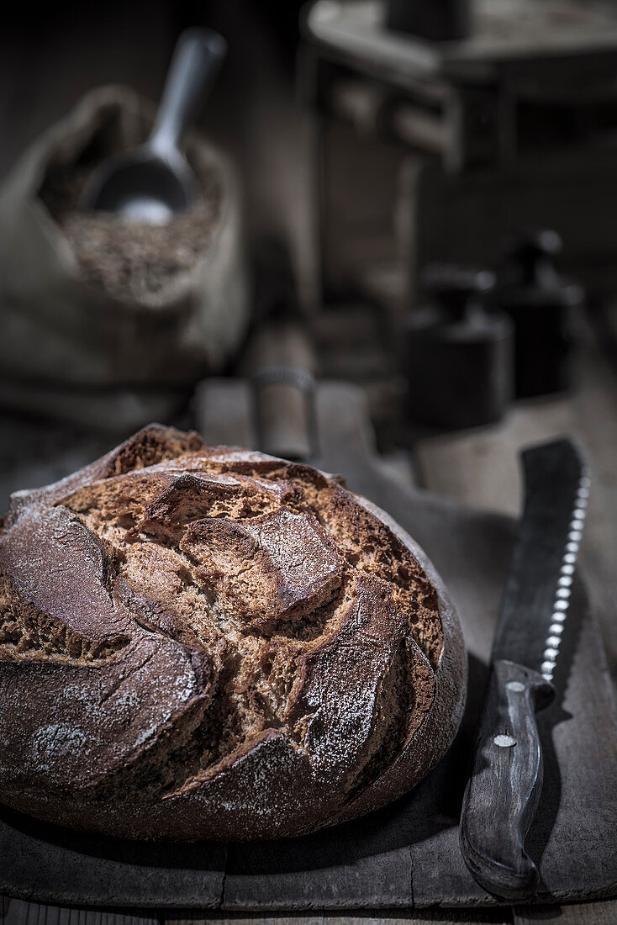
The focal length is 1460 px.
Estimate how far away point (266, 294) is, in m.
1.32
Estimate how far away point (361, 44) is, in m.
1.27
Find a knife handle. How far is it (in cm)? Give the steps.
Position in the image: (505, 783)
Endpoints: (494, 894), (516, 664)
Size in pixels = sqrt((516 - 494)^2 + (894 - 664)^2) = 231 px
True size: about 11.1 cm
Distance = focal length * true size / size in pixels = 1460 * 11.1 / 231 = 70.2 cm
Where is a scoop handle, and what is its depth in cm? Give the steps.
Position in the image: (186, 86)
Endpoints: (158, 155), (209, 29)
Size in pixels = sqrt((209 - 158)^2 + (155 - 29)^2) = 136 px
True size: about 11.6 cm
Distance = focal length * true size / size in pixels = 1460 * 11.6 / 136 = 124.5 cm
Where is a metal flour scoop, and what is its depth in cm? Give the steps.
Position in the image: (161, 155)
Endpoints: (124, 218), (214, 33)
Size in pixels = sqrt((214 - 124)^2 + (218 - 33)^2) = 206 px
True size: about 17.3 cm
Distance = focal length * true size / size in pixels = 1460 * 17.3 / 206 = 122.6 cm
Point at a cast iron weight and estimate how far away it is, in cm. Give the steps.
Position in the image: (537, 312)
Endpoints: (528, 230), (546, 393)
Size in pixels = sqrt((546 - 528)^2 + (393 - 230)^2) = 164 px
True size: about 12.6 cm
Distance = focal length * true size / size in pixels = 1460 * 12.6 / 164 = 112.2 cm
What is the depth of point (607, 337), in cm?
125.6
